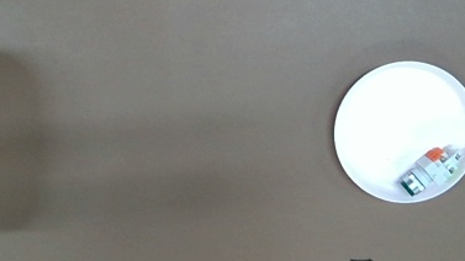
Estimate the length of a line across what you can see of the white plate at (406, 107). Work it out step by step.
True span: about 18.3 cm
Edges: (407, 62), (407, 202)
Span in the image = 202 - 62 = 140 px
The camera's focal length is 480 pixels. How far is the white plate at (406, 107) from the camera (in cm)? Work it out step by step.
Depth = focal length * true span / span in the image = 480 * 18.3 / 140 = 62.7 cm
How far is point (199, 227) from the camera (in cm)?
65.7
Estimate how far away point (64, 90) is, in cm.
64.9
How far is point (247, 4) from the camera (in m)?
0.625
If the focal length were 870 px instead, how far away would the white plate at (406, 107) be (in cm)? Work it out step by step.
Depth = focal length * true span / span in the image = 870 * 18.3 / 140 = 113.7 cm
